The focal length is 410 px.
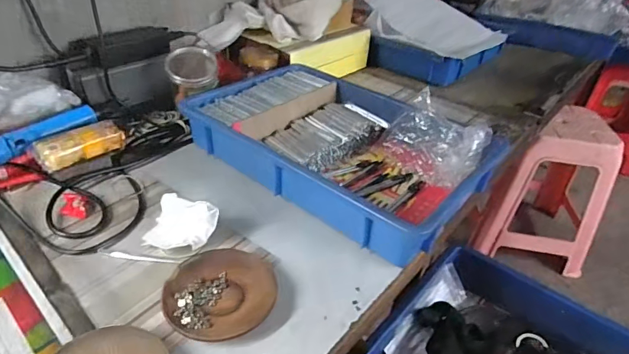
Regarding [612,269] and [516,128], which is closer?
[516,128]

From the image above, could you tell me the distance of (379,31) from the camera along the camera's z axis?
101.0cm

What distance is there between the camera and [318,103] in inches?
29.07

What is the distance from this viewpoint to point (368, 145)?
2.360ft

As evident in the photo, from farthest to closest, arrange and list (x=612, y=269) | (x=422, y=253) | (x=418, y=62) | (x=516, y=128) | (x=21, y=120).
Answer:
1. (x=612, y=269)
2. (x=418, y=62)
3. (x=516, y=128)
4. (x=21, y=120)
5. (x=422, y=253)

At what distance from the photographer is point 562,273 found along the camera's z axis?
56.16 inches

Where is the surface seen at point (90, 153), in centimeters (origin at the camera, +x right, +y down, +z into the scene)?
(-31.3, -3.3, 57.1)

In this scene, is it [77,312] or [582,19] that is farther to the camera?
[582,19]

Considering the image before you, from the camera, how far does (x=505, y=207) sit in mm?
1355

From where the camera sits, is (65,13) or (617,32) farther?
(617,32)

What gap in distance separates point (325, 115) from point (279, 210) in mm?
226

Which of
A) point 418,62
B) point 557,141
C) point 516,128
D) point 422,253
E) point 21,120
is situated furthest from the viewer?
point 557,141

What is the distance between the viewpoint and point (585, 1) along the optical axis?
1.269 metres

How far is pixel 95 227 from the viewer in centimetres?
51.8

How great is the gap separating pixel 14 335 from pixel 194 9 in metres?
0.662

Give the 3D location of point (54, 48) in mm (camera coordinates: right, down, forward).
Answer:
(-413, -203, 649)

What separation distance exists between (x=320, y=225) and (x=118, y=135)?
32.5cm

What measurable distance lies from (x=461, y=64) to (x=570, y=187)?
36.60 inches

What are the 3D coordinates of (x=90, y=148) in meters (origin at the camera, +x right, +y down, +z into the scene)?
(-0.312, -0.040, 0.571)

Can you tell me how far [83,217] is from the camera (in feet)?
1.726

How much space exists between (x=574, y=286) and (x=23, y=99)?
5.514 ft

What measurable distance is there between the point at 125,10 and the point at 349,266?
622mm

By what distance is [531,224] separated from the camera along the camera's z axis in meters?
1.773
